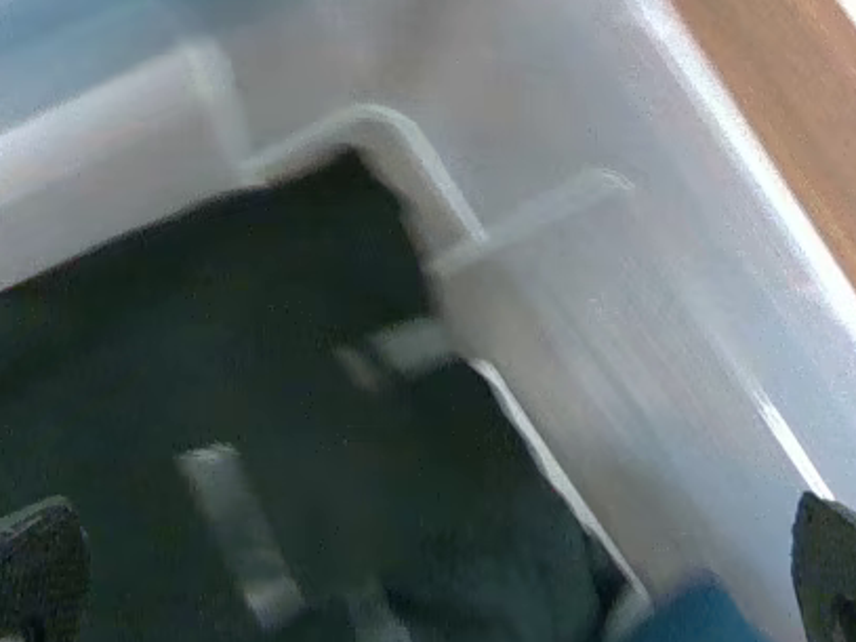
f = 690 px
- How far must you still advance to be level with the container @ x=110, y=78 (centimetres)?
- 10.4 centimetres.
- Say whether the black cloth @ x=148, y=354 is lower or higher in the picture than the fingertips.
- Higher.
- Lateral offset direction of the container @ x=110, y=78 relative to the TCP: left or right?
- Left.
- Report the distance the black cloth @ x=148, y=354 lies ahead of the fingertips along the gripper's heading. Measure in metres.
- 0.089 metres.
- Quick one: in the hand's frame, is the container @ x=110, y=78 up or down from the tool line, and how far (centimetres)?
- Up: 5.0 centimetres.
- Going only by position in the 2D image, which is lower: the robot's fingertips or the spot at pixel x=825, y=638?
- The spot at pixel x=825, y=638.
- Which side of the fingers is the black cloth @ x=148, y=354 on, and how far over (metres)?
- Left: 0.071 metres.
